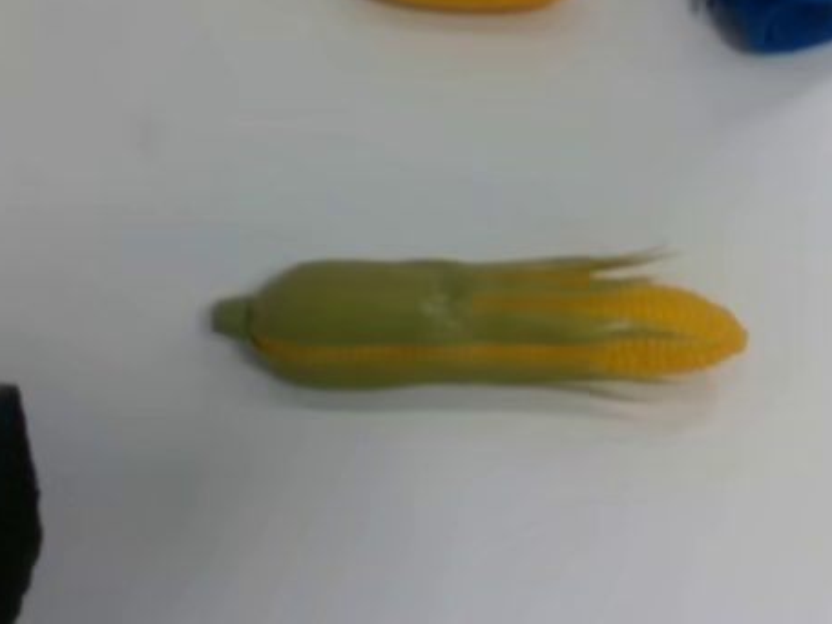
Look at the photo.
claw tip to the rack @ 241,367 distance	rack not found
